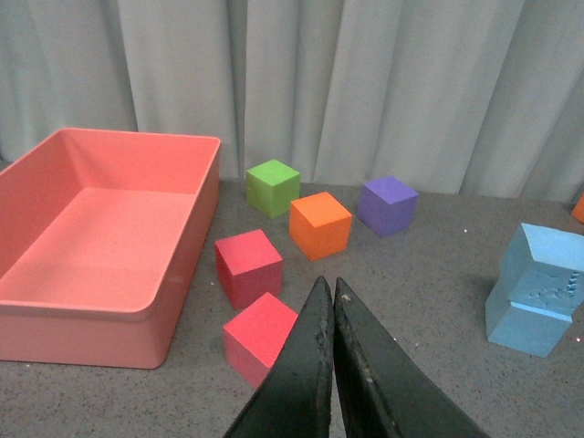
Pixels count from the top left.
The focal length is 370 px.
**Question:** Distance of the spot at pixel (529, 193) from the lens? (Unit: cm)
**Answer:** 67.3 centimeters

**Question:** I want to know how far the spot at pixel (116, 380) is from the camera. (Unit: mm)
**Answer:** 343 millimeters

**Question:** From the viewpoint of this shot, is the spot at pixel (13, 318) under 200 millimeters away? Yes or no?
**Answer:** No

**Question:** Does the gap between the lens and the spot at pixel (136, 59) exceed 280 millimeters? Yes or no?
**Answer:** Yes

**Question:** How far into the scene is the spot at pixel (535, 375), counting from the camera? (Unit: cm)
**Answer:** 37.5 centimeters

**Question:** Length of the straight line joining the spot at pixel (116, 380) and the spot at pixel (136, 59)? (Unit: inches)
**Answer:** 17.9 inches

